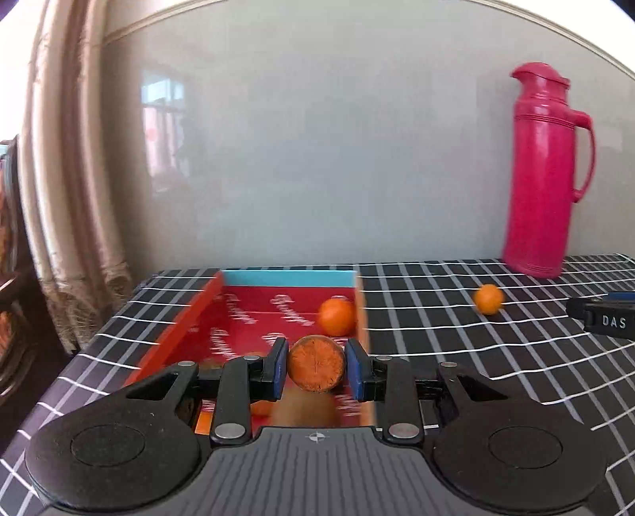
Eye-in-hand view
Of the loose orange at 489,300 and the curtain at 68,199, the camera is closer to the loose orange.
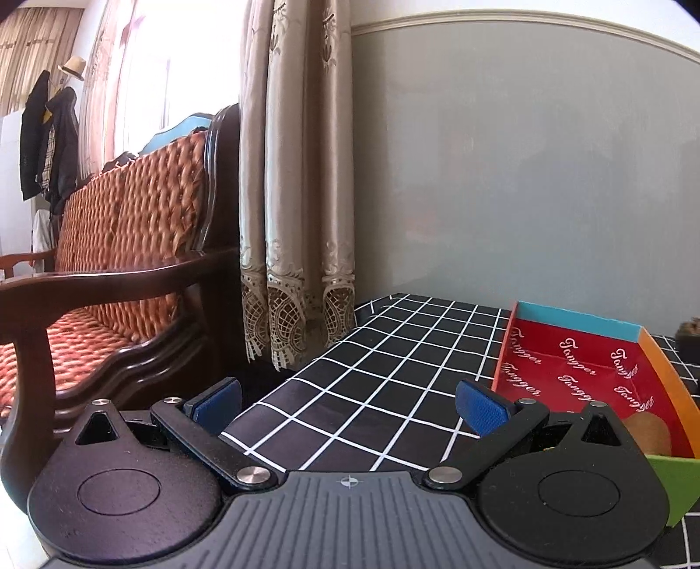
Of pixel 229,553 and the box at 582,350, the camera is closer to pixel 229,553.
